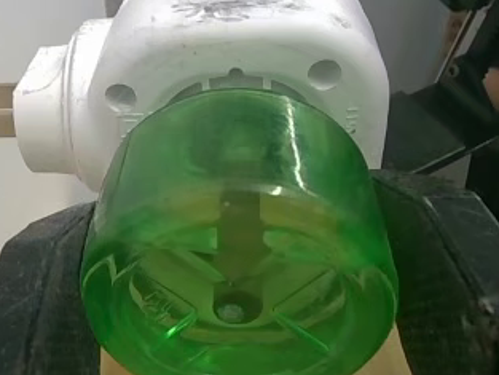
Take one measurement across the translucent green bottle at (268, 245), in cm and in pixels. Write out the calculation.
True size ≈ 3.8 cm
Opposite edges: (86, 245), (388, 245)
Size in pixels = 388 − 86 = 302 px
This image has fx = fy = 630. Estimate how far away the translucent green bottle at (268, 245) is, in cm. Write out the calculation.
Depth = focal length × true size / size in pixels = 630 × 3.8 / 302 = 7.9 cm
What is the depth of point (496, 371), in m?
0.063
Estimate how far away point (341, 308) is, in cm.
8.3
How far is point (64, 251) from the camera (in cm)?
8.5
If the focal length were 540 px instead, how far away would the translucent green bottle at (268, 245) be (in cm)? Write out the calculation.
Depth = focal length × true size / size in pixels = 540 × 3.8 / 302 = 6.8 cm
